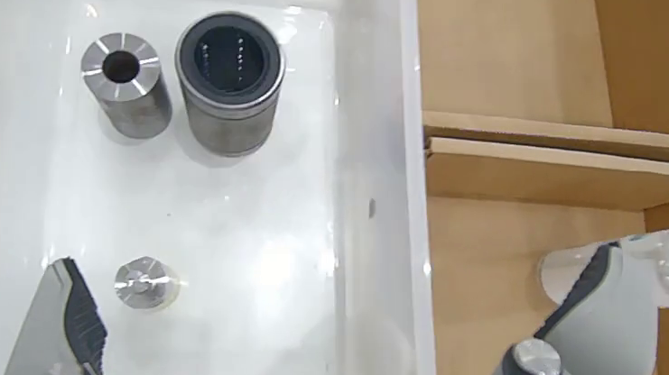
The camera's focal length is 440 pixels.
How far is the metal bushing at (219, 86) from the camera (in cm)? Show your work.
True size ≈ 4.8 cm
Edges: (183, 95), (283, 72)
Apparent size = √((283 - 183)² + (95 - 72)²) = 103 px
Depth = focal length × true size / apparent size = 440 × 4.8 / 103 = 20.5 cm
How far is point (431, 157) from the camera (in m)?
0.23
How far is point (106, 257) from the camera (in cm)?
24.8
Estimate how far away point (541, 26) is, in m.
0.33
